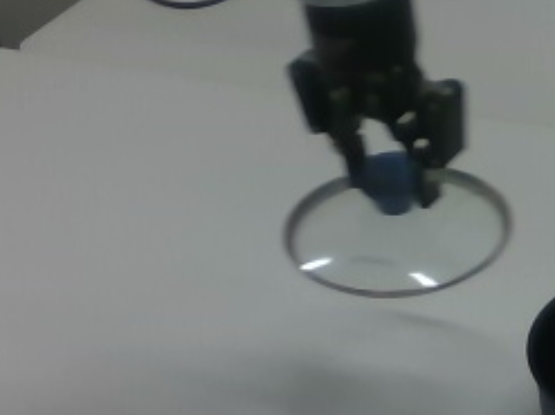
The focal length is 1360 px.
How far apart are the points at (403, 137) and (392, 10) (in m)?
0.096
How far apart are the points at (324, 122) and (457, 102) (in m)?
0.123
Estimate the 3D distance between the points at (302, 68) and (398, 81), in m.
0.090
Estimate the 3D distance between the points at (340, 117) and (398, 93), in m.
0.062
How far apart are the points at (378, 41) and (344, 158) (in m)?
0.134
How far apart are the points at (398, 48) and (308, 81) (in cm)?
9.8
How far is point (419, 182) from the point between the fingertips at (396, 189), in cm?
4.3
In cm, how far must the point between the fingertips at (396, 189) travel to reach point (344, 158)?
4.4
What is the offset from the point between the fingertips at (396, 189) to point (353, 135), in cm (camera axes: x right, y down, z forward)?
-3.1, -4.0, -0.5
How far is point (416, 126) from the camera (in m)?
0.948
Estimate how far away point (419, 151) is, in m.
0.946
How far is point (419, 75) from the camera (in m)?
0.928
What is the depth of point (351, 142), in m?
0.999
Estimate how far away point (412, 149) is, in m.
0.948
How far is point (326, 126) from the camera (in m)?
0.999
